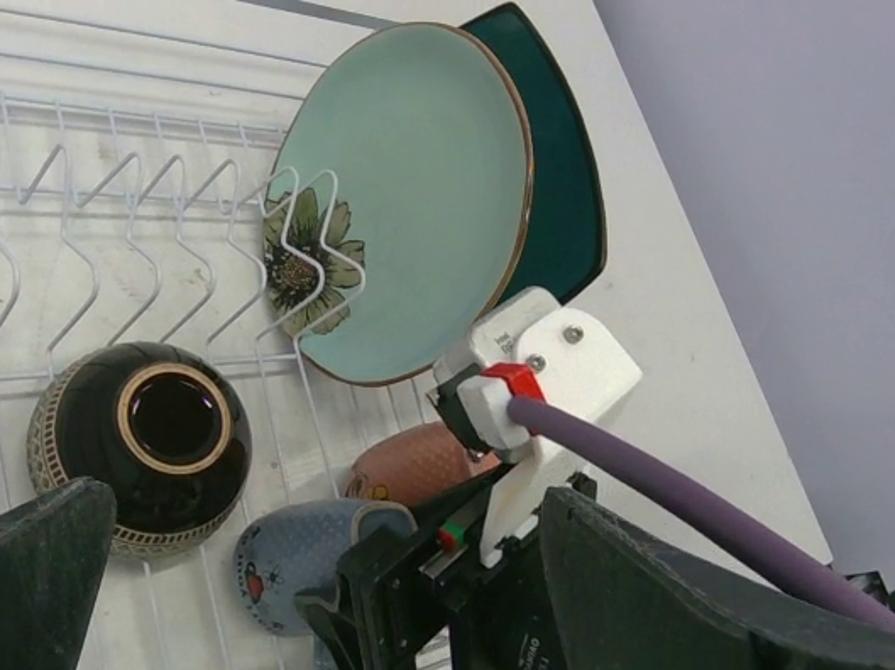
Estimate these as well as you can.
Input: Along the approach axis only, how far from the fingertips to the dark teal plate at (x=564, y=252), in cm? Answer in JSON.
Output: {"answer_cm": 22.2}
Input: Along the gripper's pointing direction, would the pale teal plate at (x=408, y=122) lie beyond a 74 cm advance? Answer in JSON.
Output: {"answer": false}
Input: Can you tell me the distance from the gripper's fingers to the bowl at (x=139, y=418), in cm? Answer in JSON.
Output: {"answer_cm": 19.9}
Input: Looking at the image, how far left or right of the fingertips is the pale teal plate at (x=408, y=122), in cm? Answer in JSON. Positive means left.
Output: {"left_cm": -3.5}
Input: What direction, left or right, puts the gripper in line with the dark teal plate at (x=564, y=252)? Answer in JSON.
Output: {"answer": "right"}
